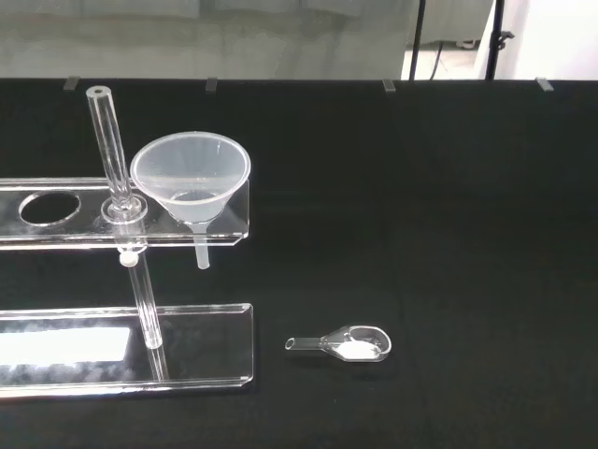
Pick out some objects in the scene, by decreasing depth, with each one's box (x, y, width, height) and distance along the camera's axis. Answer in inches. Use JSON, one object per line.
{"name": "black tripod", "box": [409, 0, 105, 80], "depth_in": 50.6}
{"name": "clear glass scoop", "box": [285, 326, 107, 36], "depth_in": 22.9}
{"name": "clear plastic funnel", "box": [131, 132, 119, 136], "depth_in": 18.6}
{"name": "clear acrylic funnel stand", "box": [0, 86, 253, 312], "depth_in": 18.4}

